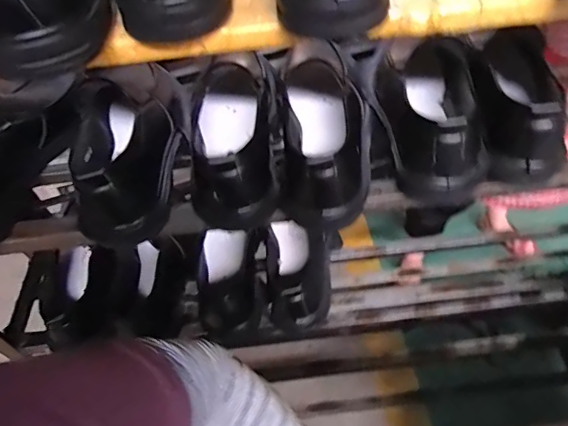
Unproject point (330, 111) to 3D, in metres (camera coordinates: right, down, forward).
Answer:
(0.062, -0.134, 0.604)

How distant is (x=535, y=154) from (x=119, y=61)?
0.404 m

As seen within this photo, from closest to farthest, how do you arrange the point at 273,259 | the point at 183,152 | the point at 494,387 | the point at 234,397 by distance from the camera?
1. the point at 234,397
2. the point at 183,152
3. the point at 273,259
4. the point at 494,387

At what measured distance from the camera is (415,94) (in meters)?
0.595

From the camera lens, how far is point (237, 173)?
447 mm

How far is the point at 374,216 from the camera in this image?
1.349 metres

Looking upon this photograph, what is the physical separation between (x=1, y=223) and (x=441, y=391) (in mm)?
1179

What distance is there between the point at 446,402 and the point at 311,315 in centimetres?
82.3

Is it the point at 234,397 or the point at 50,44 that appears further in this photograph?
the point at 234,397

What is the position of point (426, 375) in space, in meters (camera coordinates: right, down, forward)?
(0.412, 0.466, 1.306)

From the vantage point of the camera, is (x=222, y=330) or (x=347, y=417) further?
(x=347, y=417)

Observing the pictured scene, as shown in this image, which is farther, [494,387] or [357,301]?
[494,387]

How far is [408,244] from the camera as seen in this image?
30.04 inches

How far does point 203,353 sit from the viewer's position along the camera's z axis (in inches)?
13.61

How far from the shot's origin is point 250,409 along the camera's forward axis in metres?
0.342

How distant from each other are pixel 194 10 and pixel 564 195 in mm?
991

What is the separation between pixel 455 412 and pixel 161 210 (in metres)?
1.112

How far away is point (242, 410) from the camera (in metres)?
0.338

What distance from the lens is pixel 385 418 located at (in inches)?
51.41

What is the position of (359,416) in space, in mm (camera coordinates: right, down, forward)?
(217, 577, 1303)

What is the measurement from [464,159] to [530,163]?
0.256ft

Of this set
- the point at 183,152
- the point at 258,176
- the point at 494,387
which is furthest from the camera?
the point at 494,387

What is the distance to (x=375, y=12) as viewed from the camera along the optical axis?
1.037 feet
